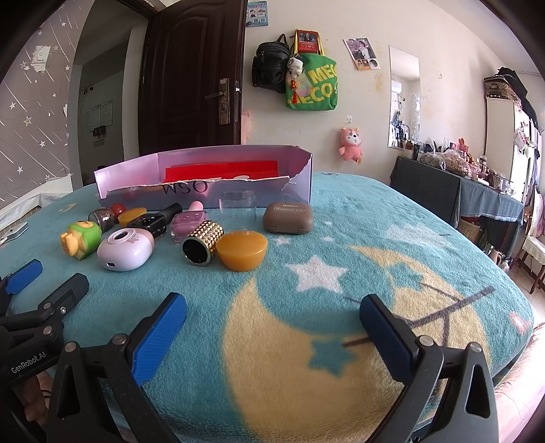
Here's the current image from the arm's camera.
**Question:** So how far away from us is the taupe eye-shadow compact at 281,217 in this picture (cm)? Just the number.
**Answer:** 19.1

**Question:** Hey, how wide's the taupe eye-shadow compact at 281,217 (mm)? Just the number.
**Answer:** 47

